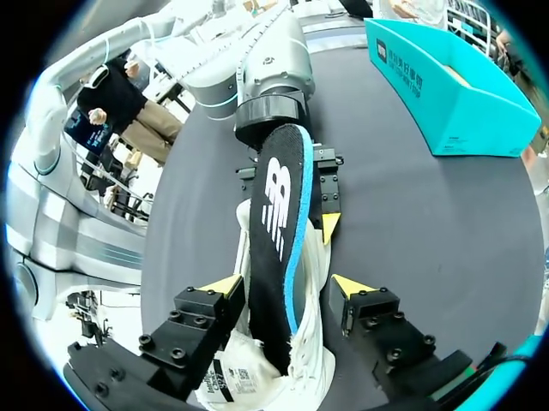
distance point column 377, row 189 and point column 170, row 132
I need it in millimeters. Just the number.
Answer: 1362
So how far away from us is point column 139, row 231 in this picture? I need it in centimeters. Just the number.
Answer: 62.8
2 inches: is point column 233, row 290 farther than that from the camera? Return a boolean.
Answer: True
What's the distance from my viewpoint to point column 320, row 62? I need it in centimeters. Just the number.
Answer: 39.0
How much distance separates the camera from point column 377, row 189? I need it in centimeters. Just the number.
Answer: 22.4
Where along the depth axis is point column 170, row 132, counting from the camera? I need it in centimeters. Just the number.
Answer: 100.9
